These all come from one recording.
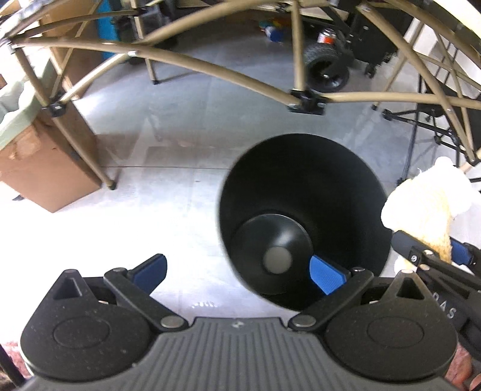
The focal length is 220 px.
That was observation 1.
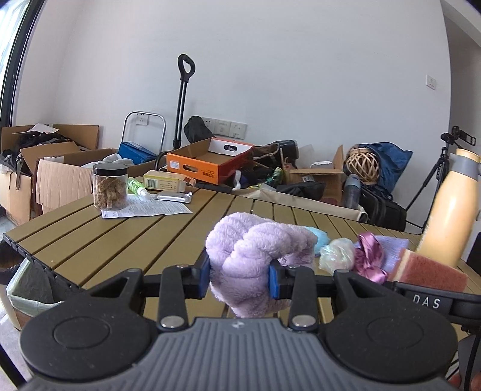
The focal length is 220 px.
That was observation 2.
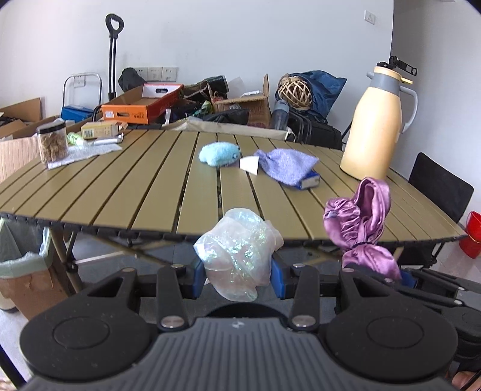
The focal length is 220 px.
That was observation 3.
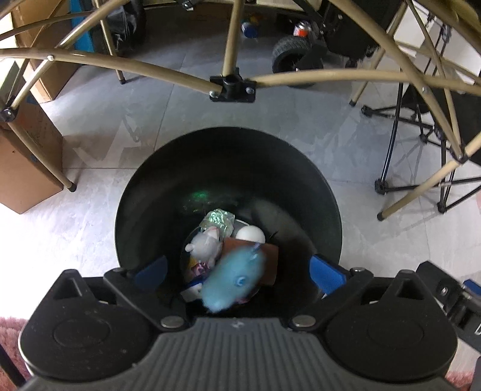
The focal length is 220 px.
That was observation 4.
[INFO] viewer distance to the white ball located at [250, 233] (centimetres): 41.5
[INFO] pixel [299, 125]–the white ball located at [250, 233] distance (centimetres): 37.5
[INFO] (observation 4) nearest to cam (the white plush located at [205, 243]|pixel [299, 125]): white plush located at [205, 243]
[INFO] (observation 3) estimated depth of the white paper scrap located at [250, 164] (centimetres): 46.5
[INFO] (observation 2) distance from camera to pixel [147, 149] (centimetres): 125.8
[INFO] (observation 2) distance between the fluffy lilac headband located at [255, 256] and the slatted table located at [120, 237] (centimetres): 30.8
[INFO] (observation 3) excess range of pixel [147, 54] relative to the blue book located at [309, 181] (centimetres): 56.3
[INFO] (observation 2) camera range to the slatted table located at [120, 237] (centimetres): 34.3
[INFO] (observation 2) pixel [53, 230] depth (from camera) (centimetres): 30.2
